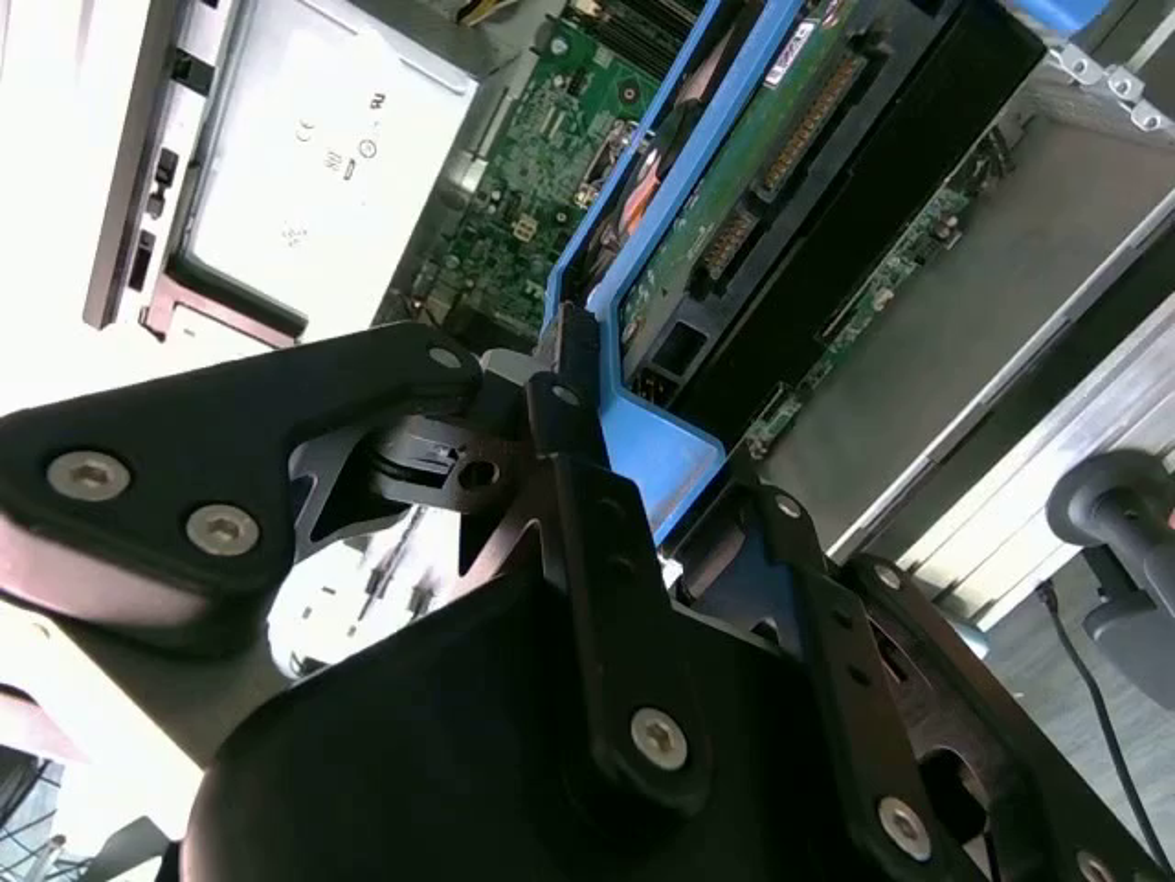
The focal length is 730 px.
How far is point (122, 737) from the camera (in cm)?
6.6
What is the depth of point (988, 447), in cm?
30.5
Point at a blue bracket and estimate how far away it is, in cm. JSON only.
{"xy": [658, 451], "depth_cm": 13.6}
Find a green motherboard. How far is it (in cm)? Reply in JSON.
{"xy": [573, 120], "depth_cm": 38.8}
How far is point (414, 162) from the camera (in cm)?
26.7
